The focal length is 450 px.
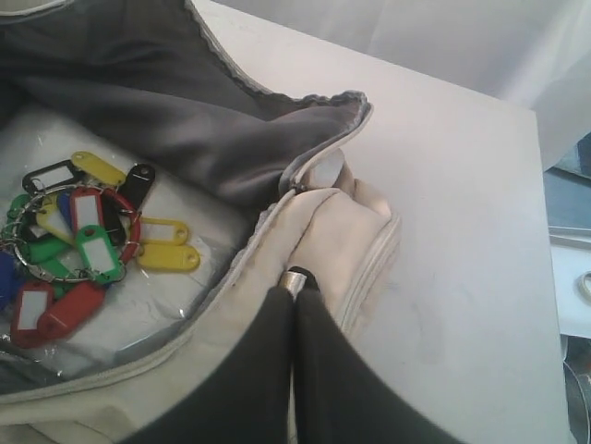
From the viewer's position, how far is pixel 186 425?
6.1 centimetres

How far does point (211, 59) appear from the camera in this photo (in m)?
0.471

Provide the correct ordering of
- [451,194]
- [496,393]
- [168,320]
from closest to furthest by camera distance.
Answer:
[168,320], [496,393], [451,194]

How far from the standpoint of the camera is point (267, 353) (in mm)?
84

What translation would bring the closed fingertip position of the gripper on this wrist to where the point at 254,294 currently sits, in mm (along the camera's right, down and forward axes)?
(-24, 26, 162)

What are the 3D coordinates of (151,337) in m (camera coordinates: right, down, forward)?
(-0.103, 0.097, 0.330)

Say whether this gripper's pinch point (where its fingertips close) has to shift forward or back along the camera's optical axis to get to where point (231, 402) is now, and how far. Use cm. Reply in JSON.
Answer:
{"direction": "back", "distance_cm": 5.2}

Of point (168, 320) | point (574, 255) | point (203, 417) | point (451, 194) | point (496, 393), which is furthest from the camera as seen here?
point (574, 255)

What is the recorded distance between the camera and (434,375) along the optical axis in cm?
43.2

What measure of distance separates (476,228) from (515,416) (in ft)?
0.657

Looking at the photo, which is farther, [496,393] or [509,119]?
[509,119]

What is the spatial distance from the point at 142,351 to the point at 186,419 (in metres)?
0.286

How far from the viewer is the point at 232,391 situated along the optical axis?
71 mm

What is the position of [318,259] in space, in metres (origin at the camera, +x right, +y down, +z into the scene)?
(0.016, 0.039, 0.310)

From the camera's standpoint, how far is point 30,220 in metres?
0.341

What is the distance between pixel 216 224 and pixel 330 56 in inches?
13.96

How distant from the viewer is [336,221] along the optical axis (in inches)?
12.73

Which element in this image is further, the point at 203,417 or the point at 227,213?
the point at 227,213

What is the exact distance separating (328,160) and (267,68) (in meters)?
0.300

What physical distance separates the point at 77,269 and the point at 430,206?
0.382 m

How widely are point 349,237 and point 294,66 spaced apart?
0.366 metres

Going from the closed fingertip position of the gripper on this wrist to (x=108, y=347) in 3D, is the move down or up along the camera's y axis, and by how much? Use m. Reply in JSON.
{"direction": "down", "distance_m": 0.069}

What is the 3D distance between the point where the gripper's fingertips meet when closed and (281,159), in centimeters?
23.9

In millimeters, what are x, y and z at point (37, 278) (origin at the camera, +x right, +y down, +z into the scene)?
(-182, 54, 325)

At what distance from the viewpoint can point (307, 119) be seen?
0.367 metres

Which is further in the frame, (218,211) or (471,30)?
(471,30)

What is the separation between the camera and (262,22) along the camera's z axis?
0.651 m
